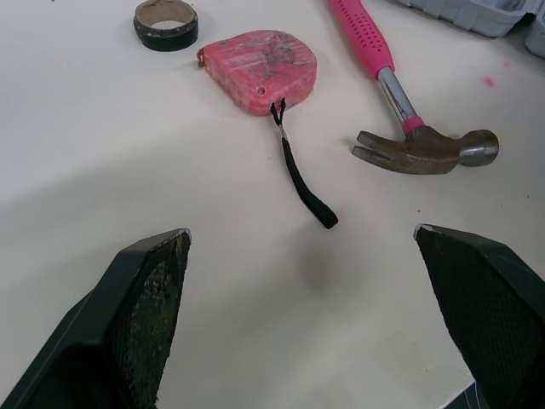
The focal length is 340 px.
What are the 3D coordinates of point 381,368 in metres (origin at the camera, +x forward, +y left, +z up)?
(0.121, -0.039, -0.059)

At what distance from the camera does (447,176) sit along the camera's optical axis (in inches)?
6.59

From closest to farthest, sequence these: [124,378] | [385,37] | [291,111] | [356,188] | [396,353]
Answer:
[124,378], [396,353], [356,188], [291,111], [385,37]

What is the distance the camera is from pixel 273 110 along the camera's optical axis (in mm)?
175

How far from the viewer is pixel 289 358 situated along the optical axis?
0.119 meters

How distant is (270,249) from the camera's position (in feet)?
0.454

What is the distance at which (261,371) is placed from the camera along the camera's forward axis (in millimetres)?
115

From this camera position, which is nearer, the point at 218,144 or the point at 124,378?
the point at 124,378

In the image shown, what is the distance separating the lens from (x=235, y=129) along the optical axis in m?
0.173

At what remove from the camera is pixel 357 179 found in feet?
0.525

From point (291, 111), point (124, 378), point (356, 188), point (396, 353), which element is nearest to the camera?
point (124, 378)

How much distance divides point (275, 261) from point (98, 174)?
88 mm

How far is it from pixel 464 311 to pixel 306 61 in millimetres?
151

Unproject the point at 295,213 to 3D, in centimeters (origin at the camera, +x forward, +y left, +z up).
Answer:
(14.8, -1.0, -0.4)

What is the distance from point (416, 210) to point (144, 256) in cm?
12.2

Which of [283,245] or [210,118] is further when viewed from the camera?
[210,118]

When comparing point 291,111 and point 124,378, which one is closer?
point 124,378

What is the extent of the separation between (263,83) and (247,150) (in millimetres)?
37

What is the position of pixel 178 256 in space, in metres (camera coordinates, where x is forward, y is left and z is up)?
(0.093, 0.026, -0.014)

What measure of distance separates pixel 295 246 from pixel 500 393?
84 millimetres

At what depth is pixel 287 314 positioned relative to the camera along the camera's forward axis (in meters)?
0.126

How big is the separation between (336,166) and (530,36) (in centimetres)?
18.4

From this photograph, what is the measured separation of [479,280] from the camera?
73 millimetres
